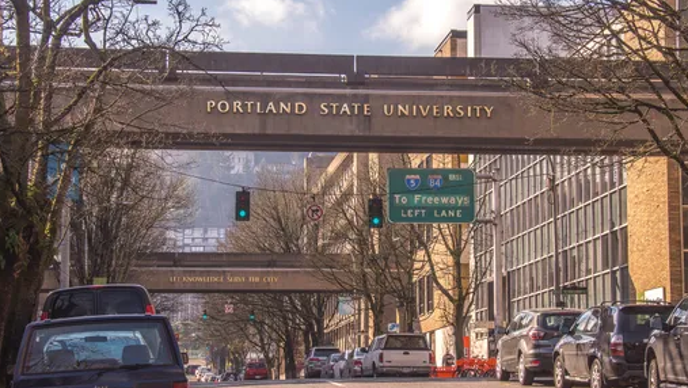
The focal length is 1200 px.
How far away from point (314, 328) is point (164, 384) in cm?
6374

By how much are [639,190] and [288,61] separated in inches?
542

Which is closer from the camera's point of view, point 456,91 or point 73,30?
point 73,30

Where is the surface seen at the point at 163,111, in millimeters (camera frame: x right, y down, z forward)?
(-4298, -1955, 28707)

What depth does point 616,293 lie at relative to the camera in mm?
40239

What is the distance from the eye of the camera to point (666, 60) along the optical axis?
2104 cm

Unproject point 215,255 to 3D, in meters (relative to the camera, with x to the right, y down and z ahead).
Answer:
(-7.02, 3.36, 65.64)

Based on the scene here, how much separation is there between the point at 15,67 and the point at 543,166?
3212cm

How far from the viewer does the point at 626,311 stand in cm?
2128

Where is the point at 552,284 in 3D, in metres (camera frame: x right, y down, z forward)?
(8.24, 3.56, 47.47)

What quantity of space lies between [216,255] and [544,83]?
44984 mm

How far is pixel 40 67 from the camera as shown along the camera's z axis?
61.9 ft

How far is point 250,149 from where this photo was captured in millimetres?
30683

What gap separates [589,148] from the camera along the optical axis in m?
29.7

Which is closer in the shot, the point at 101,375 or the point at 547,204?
the point at 101,375

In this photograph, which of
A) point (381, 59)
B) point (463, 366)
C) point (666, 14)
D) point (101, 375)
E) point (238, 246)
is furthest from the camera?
point (238, 246)

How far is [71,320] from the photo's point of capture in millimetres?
11536

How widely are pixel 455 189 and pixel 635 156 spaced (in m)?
17.5

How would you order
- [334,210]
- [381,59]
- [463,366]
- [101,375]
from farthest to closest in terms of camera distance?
[334,210] → [463,366] → [381,59] → [101,375]

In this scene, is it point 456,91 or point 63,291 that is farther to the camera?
point 456,91

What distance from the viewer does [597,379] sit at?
2160 cm

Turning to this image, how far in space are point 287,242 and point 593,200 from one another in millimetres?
29628

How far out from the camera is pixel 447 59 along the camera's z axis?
29960 mm
